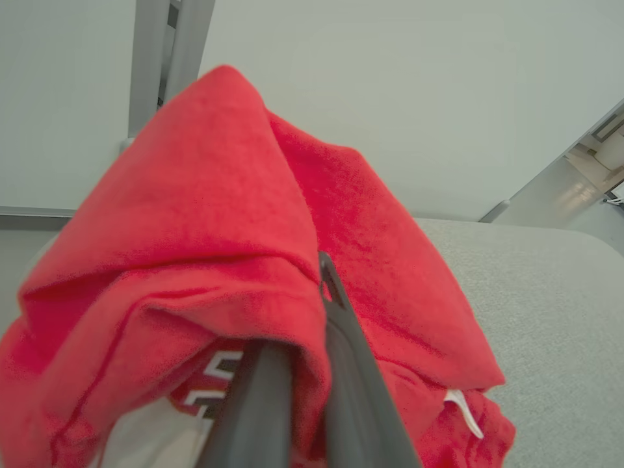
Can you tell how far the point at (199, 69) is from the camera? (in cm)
41.1 centimeters.
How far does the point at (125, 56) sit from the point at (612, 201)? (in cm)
439.1 centimeters.
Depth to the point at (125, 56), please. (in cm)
36.8 centimeters.
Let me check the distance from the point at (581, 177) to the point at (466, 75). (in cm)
400.0 centimeters.
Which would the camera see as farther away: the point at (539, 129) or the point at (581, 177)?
The point at (581, 177).
